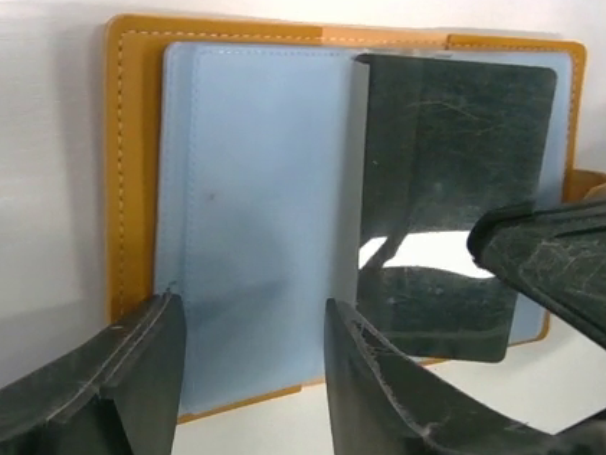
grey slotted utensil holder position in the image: Not visible
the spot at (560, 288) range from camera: 16.7 cm
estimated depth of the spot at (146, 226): 14.7 cm
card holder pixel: (256, 232)
